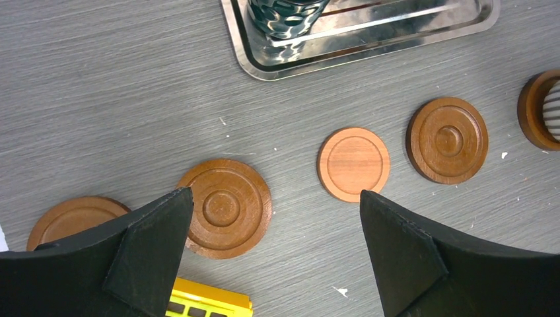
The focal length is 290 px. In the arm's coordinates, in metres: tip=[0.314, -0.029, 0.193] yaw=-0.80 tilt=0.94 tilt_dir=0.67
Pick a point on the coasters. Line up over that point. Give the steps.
Coasters: pixel (224, 207)
Spot straight below the gripper: (254, 185)
Gap right in the image ≈ -0.032 m
Gap up in the image ≈ -0.025 m
Image right, in the arm's axes = (cos(yaw), sin(yaw)) = (cos(-0.80), sin(-0.80)) = (0.697, -0.717)
Image up, in the arm's axes = (-sin(yaw), cos(yaw)) = (0.717, 0.697)
Move = gap right × image right + gap up × image up = -0.032 × (0.697, -0.717) + (-0.025) × (0.717, 0.697) = (-0.040, 0.006) m
Goal = tip + move = (0.314, -0.029) + (-0.040, 0.006) = (0.274, -0.023) m
Length of the move = √((-0.040)² + 0.006²) = 0.040 m
Lined up before moving (within 0.02 m)? 0.040 ≥ 0.02, so no
